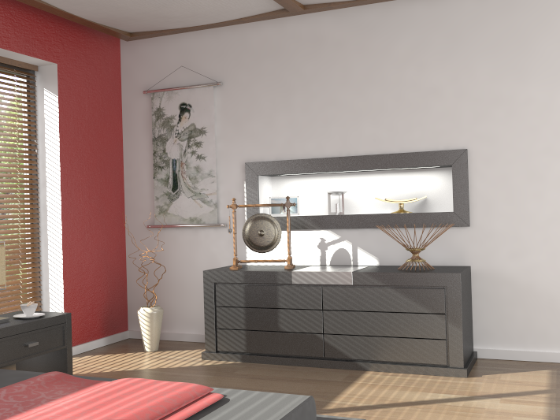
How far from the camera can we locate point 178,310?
5.48 metres

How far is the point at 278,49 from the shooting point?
16.9 feet

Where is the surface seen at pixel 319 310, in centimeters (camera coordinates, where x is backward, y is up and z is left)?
(-447, -64, -25)

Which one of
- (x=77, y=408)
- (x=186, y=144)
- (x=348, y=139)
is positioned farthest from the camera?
(x=186, y=144)

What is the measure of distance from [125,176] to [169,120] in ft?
2.02

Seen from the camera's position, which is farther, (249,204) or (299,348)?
(249,204)

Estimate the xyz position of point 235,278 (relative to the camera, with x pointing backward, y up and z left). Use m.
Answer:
(-4.68, -0.46, 0.30)

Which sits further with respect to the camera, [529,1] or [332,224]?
[332,224]

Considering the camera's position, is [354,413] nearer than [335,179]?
Yes

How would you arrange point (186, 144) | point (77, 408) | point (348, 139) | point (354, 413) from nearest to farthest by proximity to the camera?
point (77, 408) → point (354, 413) → point (348, 139) → point (186, 144)

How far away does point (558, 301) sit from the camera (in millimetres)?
4480

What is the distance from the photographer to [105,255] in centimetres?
539

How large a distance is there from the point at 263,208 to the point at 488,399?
225 cm

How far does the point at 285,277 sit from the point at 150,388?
206 centimetres

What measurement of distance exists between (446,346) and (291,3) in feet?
7.80

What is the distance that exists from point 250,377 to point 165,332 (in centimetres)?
147

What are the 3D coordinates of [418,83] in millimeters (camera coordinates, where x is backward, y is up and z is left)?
(-4783, 859, -936)

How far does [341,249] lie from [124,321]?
6.27 feet

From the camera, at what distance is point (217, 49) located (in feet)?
17.5

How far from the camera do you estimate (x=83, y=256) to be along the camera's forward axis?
5.14 metres

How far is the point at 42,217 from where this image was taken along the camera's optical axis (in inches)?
196

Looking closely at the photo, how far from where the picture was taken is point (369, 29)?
4.91 metres

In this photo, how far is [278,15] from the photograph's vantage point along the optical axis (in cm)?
486
